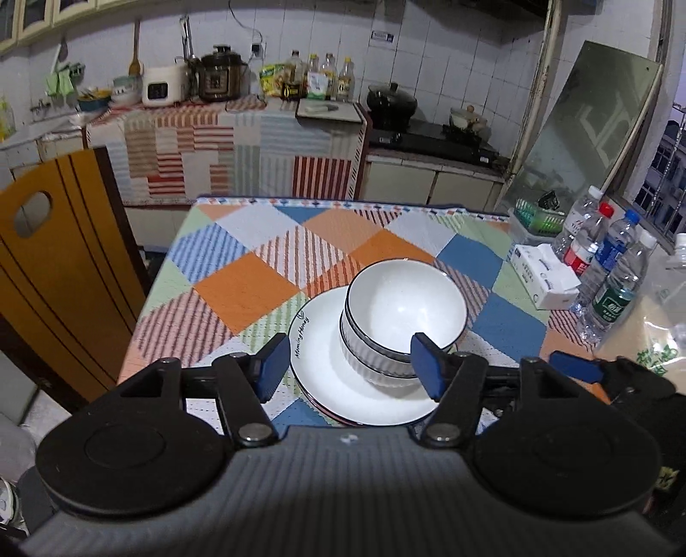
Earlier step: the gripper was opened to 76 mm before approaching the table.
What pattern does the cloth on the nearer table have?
It has a patchwork of colored diamonds, some plain and some striped.

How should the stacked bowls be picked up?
Gently, keeping them level

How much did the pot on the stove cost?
I can't tell what the pot cost from the photo.

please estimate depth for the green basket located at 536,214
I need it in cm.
Approximately 60.0cm.

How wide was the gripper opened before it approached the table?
The gripper was opened to 76 mm.

